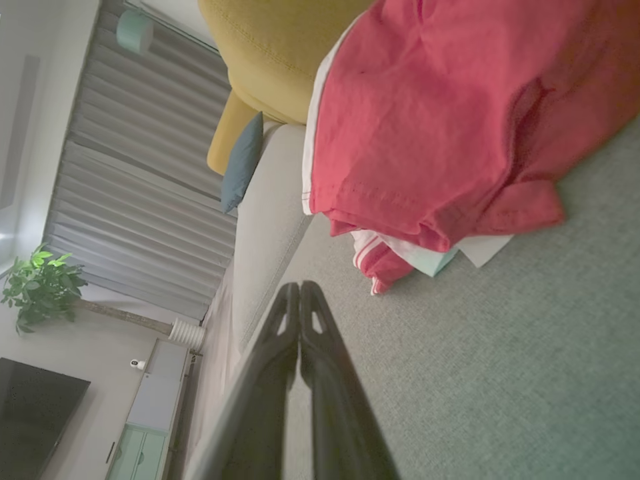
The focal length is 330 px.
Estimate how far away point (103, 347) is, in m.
3.327
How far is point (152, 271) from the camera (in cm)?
416.4
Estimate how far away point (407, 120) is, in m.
0.177
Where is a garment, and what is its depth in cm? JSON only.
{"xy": [443, 133], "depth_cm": 16.4}
